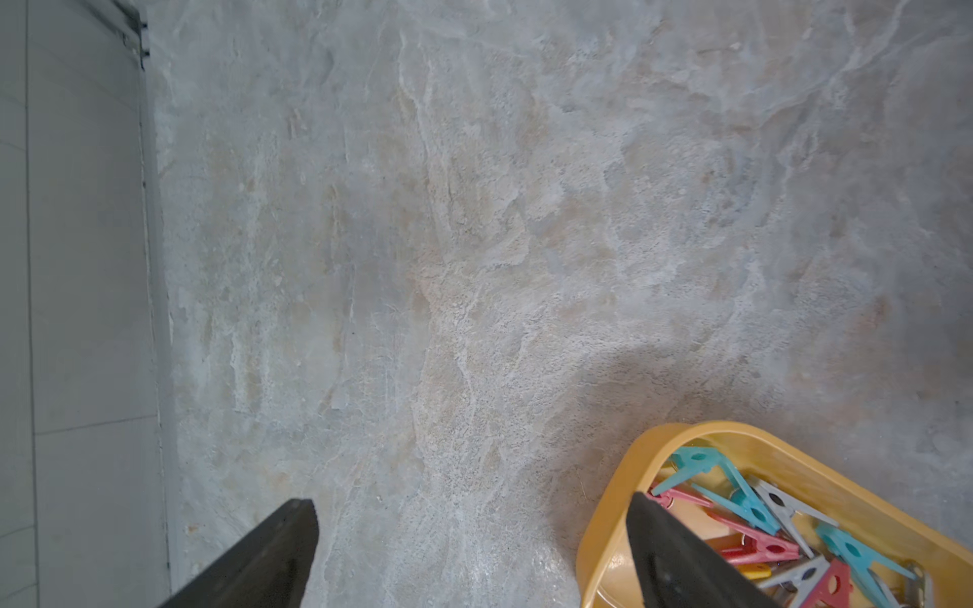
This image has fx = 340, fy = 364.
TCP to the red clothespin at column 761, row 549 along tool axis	7.2 centimeters.
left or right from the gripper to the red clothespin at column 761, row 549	Right.
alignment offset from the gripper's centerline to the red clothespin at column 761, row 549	Right by 18.9 centimeters / down by 14.1 centimeters.
